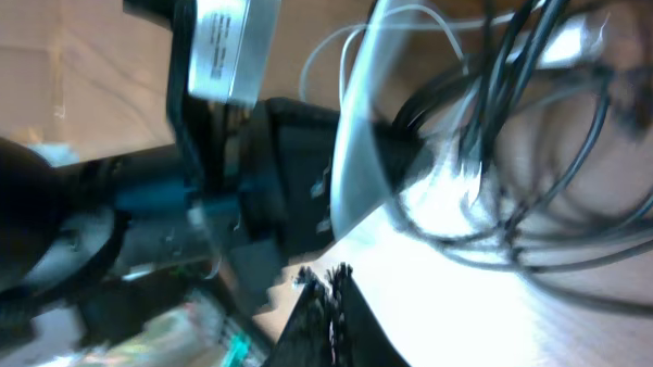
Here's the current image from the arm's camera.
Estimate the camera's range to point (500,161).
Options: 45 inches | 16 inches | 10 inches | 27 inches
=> 10 inches
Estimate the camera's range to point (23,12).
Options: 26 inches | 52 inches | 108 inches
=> 26 inches
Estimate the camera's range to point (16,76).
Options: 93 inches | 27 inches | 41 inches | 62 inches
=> 27 inches
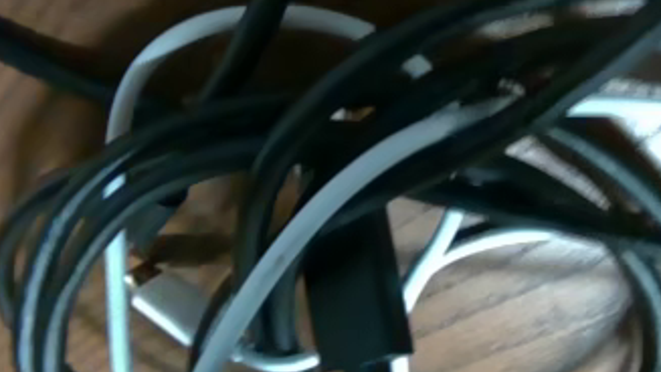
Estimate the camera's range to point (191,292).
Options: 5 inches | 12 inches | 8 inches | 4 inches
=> 5 inches
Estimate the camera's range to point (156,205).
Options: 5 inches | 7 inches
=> 5 inches
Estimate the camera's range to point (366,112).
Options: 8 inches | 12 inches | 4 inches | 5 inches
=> 4 inches
